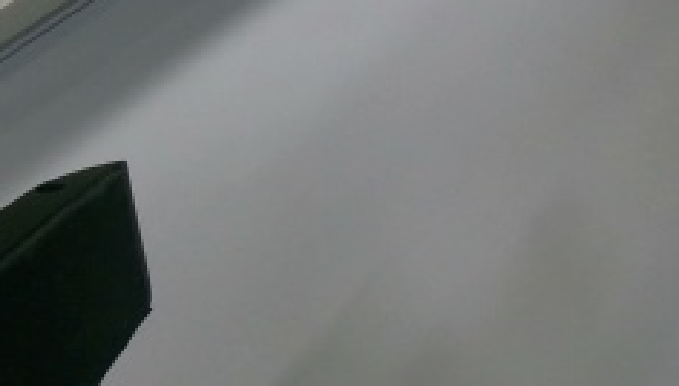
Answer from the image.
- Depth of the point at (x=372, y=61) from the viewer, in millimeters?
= 184
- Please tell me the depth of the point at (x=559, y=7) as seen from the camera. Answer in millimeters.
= 189
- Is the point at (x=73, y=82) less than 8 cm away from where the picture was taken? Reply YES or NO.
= NO
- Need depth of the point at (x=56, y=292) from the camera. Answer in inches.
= 3.0
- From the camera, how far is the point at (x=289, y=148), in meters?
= 0.170
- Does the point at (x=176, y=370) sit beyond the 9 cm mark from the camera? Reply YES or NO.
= YES
